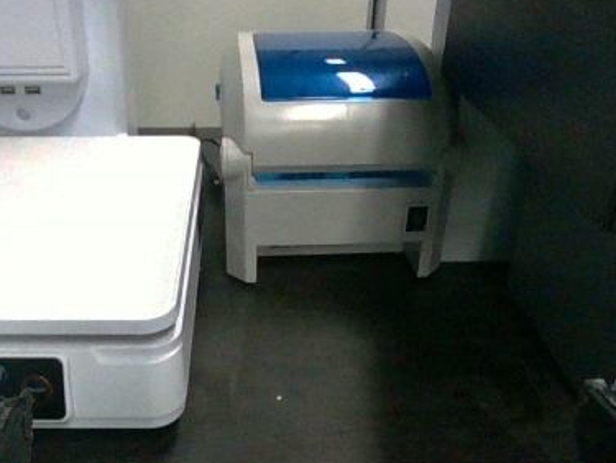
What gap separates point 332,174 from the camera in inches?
19.97

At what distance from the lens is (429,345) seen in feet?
1.56

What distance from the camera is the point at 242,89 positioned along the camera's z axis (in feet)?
1.59

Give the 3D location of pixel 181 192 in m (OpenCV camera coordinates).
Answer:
(-0.093, -0.028, 0.475)

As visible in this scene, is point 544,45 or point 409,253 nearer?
point 544,45

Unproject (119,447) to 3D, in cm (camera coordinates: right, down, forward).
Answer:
(-10.9, 12.5, 36.5)

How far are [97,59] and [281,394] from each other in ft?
1.24

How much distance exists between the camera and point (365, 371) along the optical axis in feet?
1.47

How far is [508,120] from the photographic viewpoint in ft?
1.27

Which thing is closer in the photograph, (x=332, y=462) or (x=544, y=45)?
(x=544, y=45)

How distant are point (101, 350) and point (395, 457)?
0.18 metres

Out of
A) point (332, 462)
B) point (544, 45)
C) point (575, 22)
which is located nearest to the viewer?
point (575, 22)

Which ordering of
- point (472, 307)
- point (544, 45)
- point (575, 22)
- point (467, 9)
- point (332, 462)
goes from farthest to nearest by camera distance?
point (472, 307) > point (467, 9) > point (332, 462) > point (544, 45) > point (575, 22)

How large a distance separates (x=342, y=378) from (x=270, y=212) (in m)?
0.14

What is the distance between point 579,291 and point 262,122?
23.8 cm

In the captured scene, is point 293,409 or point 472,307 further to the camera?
point 472,307

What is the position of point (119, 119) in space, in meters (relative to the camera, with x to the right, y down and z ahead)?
(-0.190, -0.113, 0.650)

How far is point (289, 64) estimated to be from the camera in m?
0.51

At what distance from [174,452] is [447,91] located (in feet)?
1.05

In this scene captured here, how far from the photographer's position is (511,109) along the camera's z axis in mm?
381

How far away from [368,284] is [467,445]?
0.18 metres

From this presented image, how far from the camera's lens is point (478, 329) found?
49.8cm

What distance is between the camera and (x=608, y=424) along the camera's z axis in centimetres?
9.4
